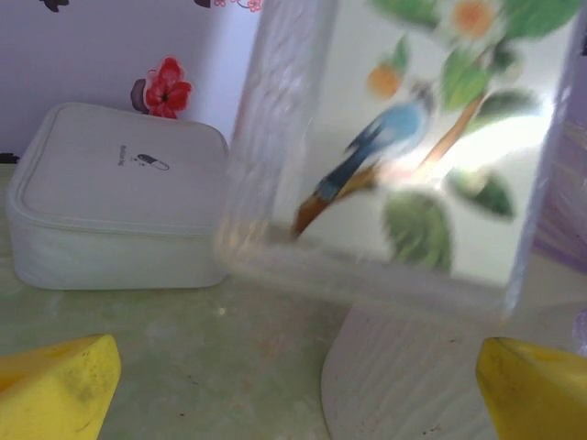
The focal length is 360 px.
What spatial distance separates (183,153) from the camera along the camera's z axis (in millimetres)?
473

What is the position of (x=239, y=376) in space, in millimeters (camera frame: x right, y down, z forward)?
(-53, 153, 351)

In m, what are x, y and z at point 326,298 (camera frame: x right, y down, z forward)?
(0.043, 0.104, 0.476)

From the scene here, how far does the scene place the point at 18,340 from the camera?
30.9 cm

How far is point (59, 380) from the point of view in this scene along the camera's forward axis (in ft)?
0.232

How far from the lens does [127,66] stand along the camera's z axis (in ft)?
1.633

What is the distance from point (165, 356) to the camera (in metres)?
0.343

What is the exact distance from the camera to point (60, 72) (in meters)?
0.464

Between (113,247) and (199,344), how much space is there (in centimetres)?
12.8

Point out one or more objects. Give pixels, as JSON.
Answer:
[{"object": "bottle", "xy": [404, 156]}]

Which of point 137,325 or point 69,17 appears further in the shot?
point 69,17

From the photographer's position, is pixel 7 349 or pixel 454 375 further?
pixel 7 349

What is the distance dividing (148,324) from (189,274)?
65mm

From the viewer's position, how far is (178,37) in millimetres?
507

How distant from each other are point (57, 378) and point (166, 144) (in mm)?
443

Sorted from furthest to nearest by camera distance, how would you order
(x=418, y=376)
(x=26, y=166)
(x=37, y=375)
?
(x=26, y=166) > (x=418, y=376) > (x=37, y=375)

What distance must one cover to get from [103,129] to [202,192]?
0.523ft

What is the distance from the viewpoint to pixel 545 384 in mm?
68
